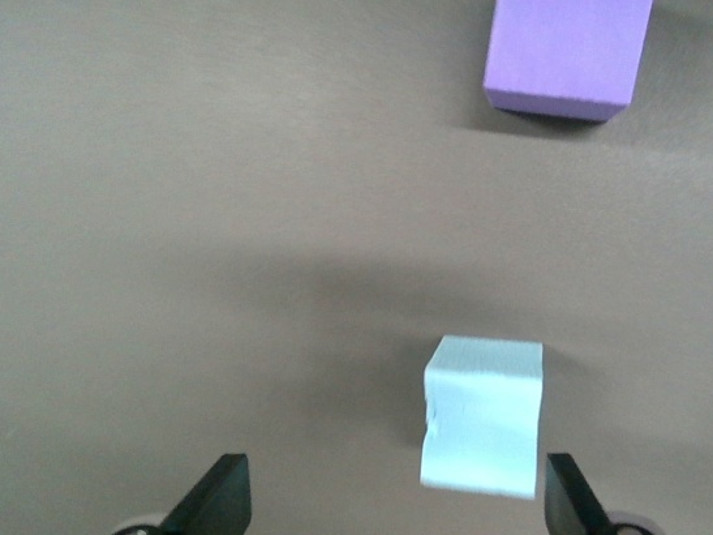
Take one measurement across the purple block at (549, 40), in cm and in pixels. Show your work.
True size ≈ 6.1 cm
Edge pixels: (490, 33), (641, 52)
Apparent size = √((641 − 490)² + (52 − 33)²) = 152 px
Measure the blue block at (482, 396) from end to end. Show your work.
True size ≈ 8.4 cm
Edge pixels: (476, 492), (486, 338)
Apparent size = √((486 − 476)² + (492 − 338)²) = 154 px
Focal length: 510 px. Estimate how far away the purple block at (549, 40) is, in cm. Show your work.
Distance = focal length × true size / apparent size = 510 × 6.1 / 152 = 20.5 cm
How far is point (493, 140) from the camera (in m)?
0.275
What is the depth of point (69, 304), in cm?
35.3
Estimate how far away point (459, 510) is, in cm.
32.4
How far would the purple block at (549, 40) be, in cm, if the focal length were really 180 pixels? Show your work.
Distance = focal length × true size / apparent size = 180 × 6.1 / 152 = 7.2 cm
